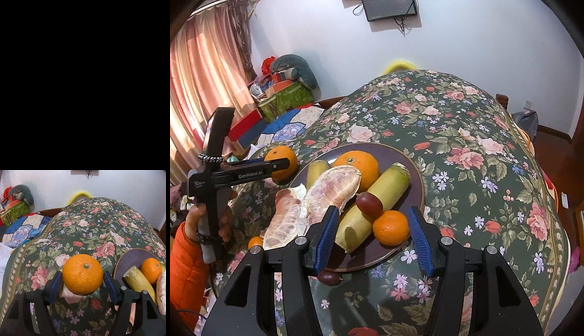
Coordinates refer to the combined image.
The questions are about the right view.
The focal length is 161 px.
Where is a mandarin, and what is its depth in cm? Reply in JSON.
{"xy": [390, 227], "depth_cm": 13.2}
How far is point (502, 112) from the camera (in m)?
0.318
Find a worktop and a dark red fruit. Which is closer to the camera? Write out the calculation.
Worktop: at (467, 124), depth ~ 28.3 cm
Dark red fruit: at (370, 204), depth ~ 13.6 cm
Comparison: 13.6 < 28.3
Closer to the camera: dark red fruit
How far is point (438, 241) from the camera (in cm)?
7.3
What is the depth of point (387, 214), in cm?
14.1
